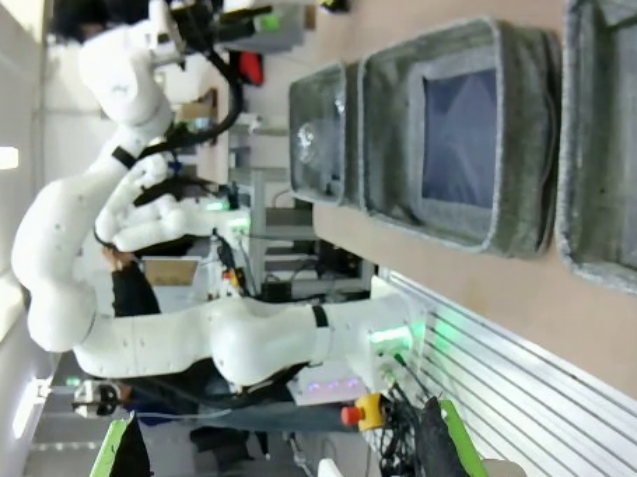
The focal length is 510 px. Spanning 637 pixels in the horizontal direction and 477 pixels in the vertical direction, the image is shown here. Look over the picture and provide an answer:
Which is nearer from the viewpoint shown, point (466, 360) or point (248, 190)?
point (466, 360)

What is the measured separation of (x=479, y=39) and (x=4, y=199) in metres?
4.024

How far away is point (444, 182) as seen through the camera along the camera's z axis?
63.4 centimetres

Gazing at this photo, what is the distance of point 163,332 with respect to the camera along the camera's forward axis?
0.871 meters

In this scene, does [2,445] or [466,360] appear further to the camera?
[2,445]

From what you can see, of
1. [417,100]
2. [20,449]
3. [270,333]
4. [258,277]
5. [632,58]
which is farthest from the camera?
[20,449]

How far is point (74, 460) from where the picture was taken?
320.5cm

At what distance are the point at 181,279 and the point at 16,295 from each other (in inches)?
60.97

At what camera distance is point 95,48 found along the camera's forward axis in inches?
30.82

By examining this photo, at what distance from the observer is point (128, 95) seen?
0.806 meters

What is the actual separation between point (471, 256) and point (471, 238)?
53 mm

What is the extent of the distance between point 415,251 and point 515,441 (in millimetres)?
325

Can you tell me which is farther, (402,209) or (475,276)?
(402,209)

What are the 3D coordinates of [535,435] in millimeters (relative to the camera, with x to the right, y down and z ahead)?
(316, 272, 651)

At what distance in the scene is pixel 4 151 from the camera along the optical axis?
354.2 centimetres

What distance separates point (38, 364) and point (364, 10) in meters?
4.282

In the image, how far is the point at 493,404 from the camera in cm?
74.9

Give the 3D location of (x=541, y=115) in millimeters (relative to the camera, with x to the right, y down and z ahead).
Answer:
(202, -114, 428)

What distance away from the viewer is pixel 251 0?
1768mm

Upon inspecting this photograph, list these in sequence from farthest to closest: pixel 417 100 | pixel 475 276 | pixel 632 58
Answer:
pixel 417 100 > pixel 475 276 > pixel 632 58

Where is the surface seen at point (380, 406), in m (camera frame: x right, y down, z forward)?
(0.138, 0.360, 1.067)

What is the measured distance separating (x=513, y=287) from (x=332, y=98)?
560 millimetres

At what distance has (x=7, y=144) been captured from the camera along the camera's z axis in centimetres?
362.5
